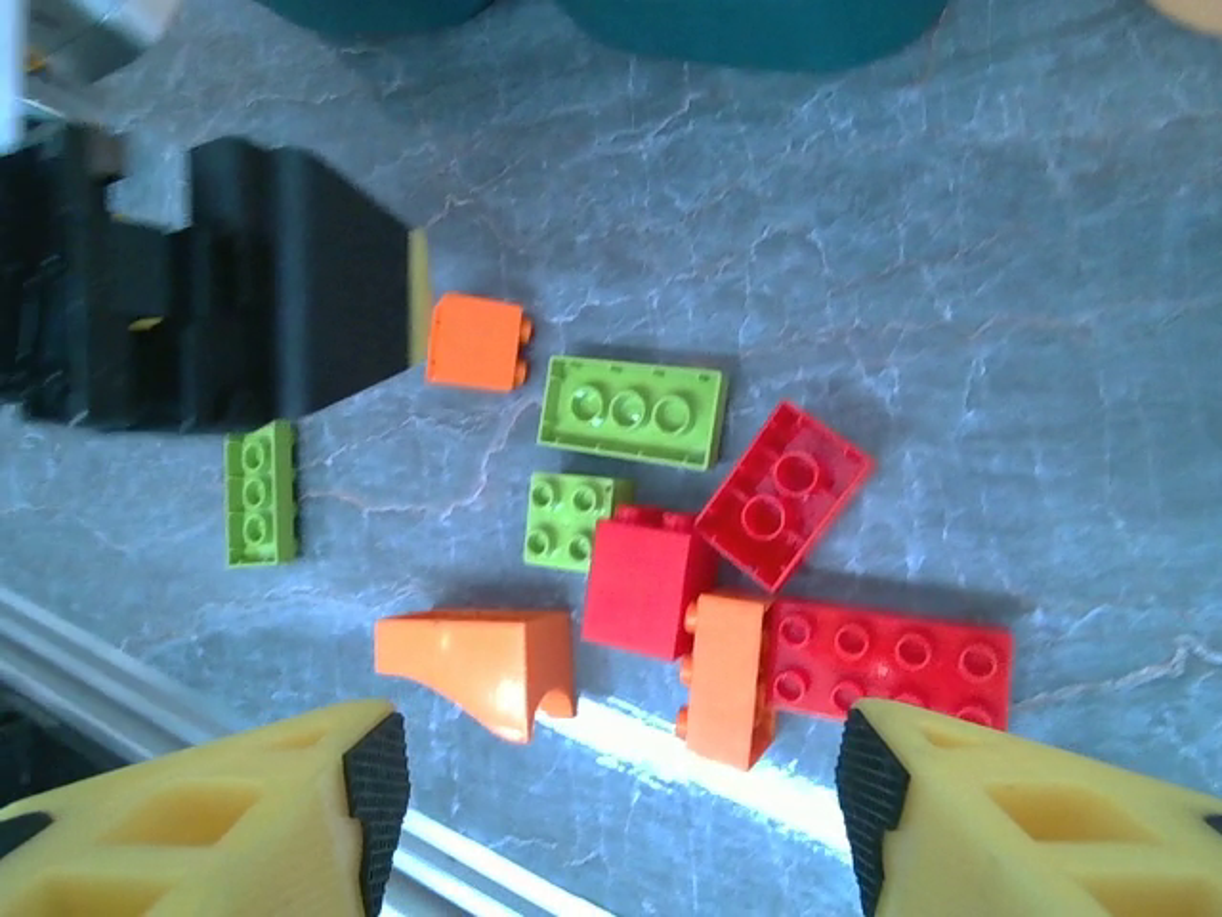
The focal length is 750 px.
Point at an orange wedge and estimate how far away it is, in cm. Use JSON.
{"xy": [485, 661], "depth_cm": 24.6}
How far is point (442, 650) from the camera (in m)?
0.254
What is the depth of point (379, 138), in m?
0.326
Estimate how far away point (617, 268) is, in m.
0.271
